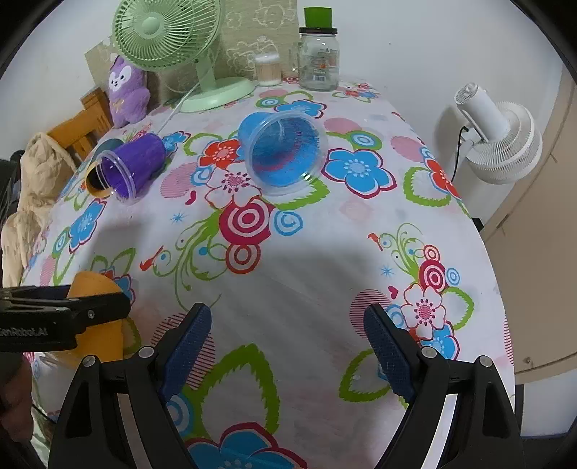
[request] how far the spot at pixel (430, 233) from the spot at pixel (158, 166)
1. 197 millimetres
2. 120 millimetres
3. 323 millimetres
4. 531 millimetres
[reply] 3
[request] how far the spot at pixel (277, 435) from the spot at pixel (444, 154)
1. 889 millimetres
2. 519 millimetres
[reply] 1
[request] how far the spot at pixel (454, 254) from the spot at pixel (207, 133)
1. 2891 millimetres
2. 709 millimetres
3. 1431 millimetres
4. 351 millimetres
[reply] 4
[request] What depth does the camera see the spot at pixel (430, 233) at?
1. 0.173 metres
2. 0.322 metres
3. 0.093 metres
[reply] 1
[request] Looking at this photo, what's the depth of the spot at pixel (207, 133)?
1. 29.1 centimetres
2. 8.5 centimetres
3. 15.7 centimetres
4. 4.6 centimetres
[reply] 1
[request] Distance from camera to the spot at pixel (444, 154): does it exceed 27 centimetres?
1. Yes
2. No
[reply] 1
